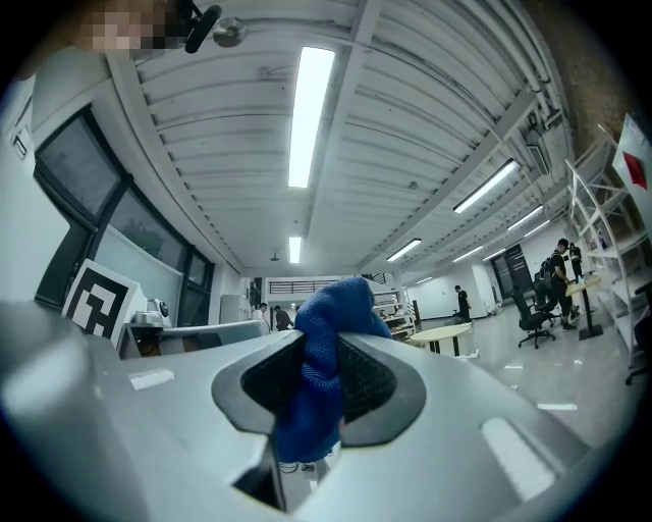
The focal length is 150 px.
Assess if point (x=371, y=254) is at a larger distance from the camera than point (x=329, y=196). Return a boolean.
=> True
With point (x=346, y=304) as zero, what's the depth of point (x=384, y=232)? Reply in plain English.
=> The gap is 3.06 m.
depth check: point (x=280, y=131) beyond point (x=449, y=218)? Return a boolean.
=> False
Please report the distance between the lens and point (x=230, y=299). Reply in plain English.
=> The camera is 2.85 m from point (x=230, y=299).
